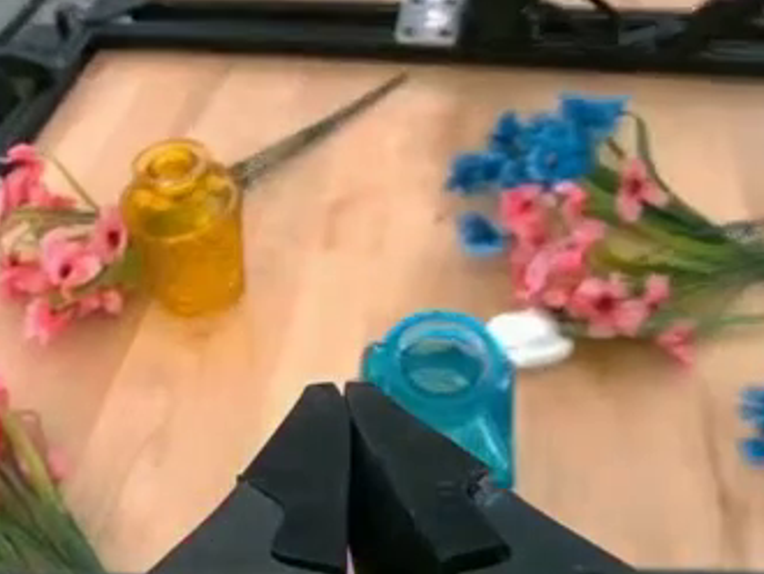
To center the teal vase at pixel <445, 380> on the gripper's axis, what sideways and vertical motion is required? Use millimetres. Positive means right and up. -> (56, -73)
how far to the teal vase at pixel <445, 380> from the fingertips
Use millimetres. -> 191
